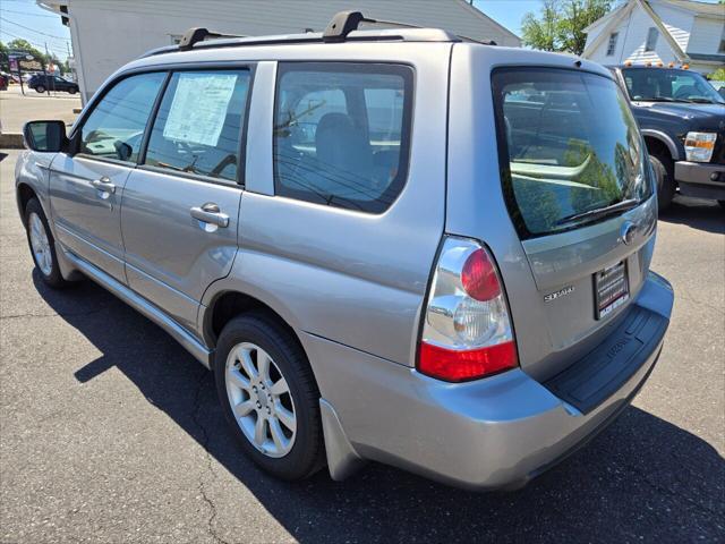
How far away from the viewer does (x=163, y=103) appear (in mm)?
2826

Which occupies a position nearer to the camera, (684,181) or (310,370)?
(310,370)

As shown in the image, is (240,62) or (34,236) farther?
(34,236)

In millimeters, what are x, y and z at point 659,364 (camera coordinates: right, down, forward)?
(1904, 591, 3428)

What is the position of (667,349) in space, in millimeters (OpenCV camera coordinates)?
(2068, 526, 3625)

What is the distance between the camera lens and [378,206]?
1.77 metres

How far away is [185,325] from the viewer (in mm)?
2725

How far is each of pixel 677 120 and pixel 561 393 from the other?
21.0ft

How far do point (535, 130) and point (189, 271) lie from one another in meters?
1.63

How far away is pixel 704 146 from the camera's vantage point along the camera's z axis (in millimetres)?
6609

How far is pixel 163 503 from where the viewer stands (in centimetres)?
222

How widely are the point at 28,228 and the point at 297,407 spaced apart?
3.60 metres

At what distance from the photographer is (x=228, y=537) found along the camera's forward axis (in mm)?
2066

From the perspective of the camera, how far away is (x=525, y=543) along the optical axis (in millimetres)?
2064

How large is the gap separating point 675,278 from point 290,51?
4.39 m

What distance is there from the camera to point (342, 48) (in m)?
2.00

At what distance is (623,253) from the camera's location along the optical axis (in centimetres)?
215

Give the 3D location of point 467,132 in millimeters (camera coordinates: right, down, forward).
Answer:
(321, -428, 1639)

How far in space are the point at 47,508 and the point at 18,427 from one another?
0.67 metres

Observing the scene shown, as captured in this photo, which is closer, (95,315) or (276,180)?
(276,180)

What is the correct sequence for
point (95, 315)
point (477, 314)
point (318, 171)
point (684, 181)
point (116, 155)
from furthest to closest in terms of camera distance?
point (684, 181) > point (95, 315) > point (116, 155) > point (318, 171) > point (477, 314)

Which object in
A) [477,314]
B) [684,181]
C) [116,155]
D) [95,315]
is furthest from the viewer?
[684,181]

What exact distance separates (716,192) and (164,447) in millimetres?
7033
